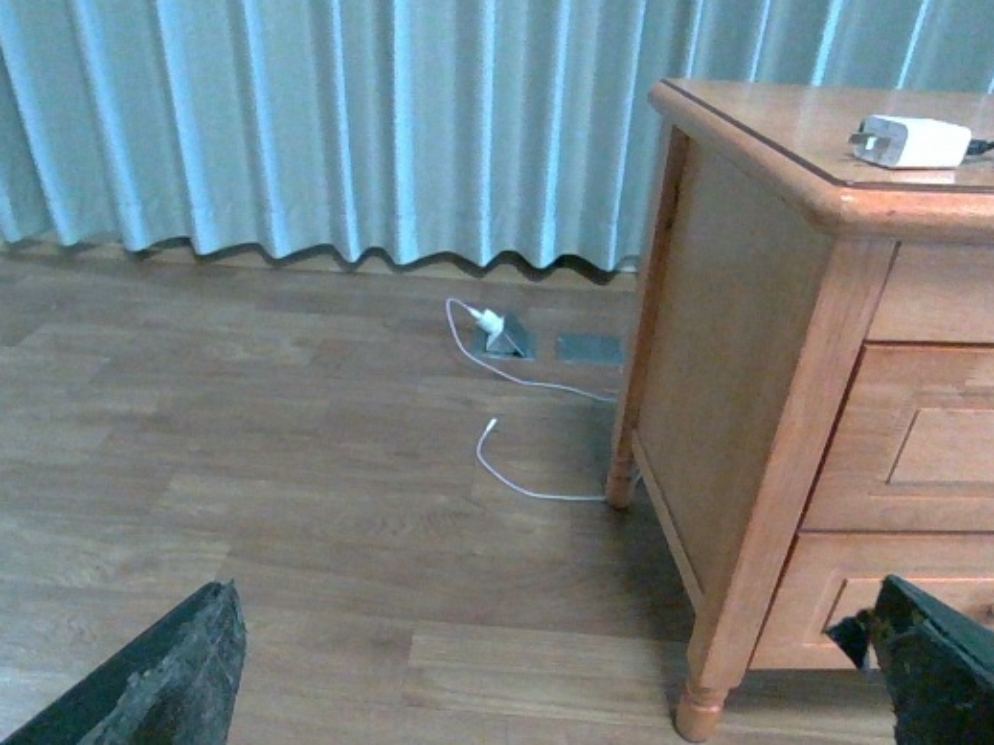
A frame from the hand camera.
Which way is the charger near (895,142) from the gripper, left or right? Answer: right
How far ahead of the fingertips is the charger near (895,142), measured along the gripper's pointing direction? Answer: 0.384 metres
